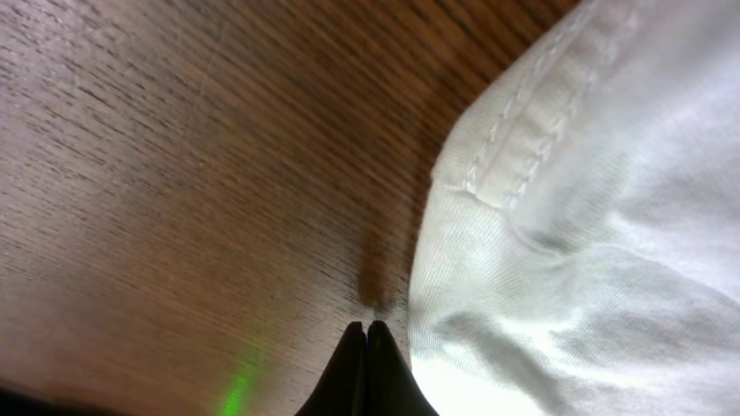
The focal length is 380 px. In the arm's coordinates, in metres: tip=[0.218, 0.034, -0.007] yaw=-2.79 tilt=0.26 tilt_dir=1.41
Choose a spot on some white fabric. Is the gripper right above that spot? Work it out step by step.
White fabric: pixel (574, 307)
Where the gripper would land: (371, 318)
Gap right in the picture ~ 0.046 m
Gap up in the picture ~ 0.016 m
Picture right, in the arm's axes = (cos(yaw), sin(yaw)) = (cos(-2.79), sin(-2.79)) = (-0.939, -0.344)
Picture up, in the arm's axes = (-sin(yaw), cos(yaw)) = (0.344, -0.939)
Move = gap right * picture right + gap up * picture up = 0.046 * (-0.939, -0.344) + 0.016 * (0.344, -0.939) = (-0.038, -0.031) m
New position = tip + move = (0.218, 0.034) + (-0.038, -0.031) = (0.180, 0.003) m
Distance to move = sqrt((-0.038)**2 + (-0.031)**2) = 0.049 m
Lined up (within 0.02 m)? 0.049 >= 0.02, so no
